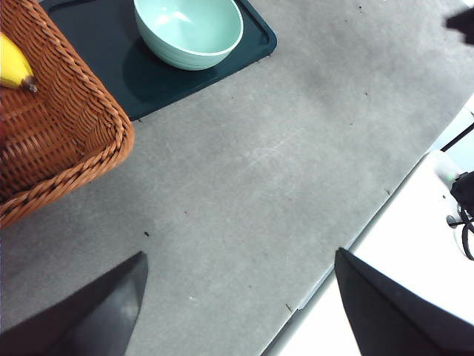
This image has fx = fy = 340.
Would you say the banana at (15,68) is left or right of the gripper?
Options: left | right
left
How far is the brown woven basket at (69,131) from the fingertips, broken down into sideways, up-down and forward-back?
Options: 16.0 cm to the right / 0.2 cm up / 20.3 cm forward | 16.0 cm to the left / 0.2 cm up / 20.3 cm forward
16.0 cm to the left / 0.2 cm up / 20.3 cm forward
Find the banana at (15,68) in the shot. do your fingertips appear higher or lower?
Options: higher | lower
lower
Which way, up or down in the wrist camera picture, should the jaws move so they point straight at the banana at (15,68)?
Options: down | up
up
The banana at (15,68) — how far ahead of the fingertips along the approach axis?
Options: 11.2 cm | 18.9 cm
18.9 cm
